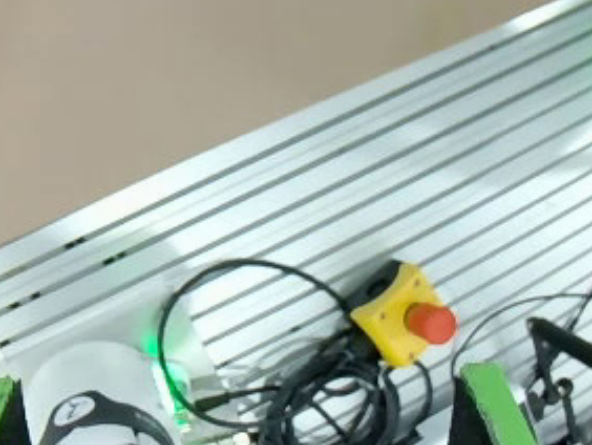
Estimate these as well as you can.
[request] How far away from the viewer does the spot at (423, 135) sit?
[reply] It's about 76.9 centimetres away.
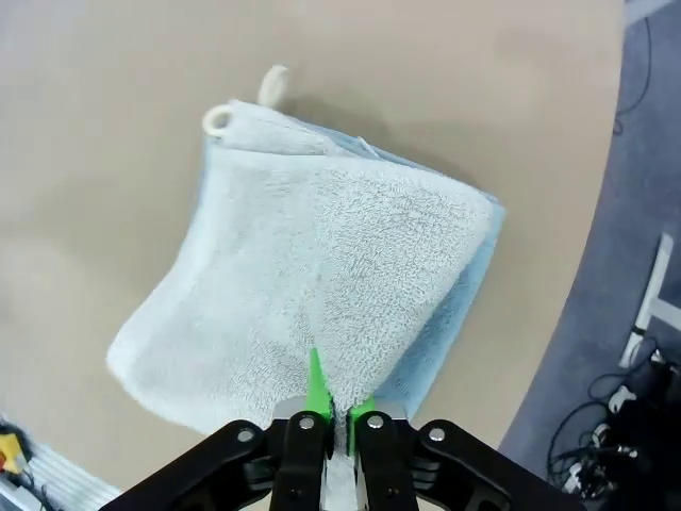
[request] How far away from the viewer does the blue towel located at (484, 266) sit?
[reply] It's about 21.1 centimetres away.
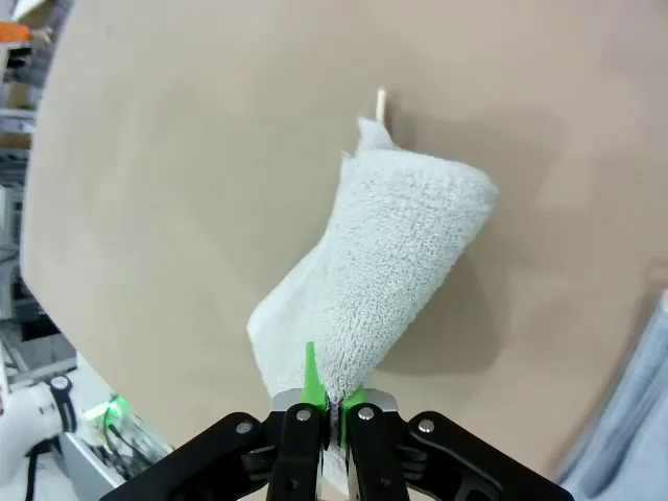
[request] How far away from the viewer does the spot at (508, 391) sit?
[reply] It's about 23.1 centimetres away.
